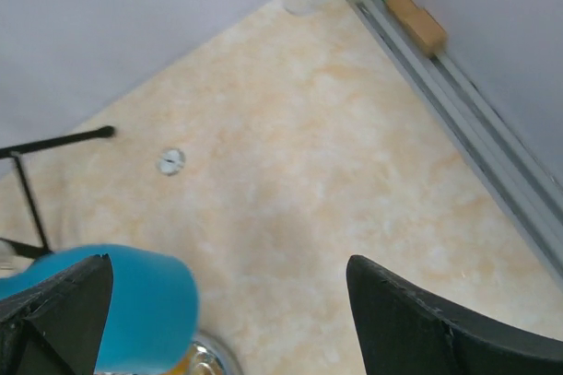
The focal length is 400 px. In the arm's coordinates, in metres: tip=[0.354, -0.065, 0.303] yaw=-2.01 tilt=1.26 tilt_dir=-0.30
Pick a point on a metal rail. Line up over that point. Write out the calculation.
Metal rail: at (491, 161)
Spot straight below the gripper: (344, 324)
Offset right in the image ≈ 0.164 m
Offset up in the image ≈ 0.157 m
Image right, in the arm's axes = (cos(yaw), sin(yaw)) = (cos(-2.01), sin(-2.01)) = (-0.425, -0.905)
Image up, in the arm's axes = (-sin(yaw), cos(yaw)) = (0.905, -0.425)
Move = offset right × image right + offset up × image up = 0.164 × (-0.425, -0.905) + 0.157 × (0.905, -0.425) = (0.072, -0.215) m
New position = tip + move = (0.354, -0.065) + (0.072, -0.215) = (0.426, -0.280) m
Length of the move = √(0.072² + (-0.215)²) = 0.227 m
Lined up already (within 0.02 m)? 0.227 ≥ 0.02, so no
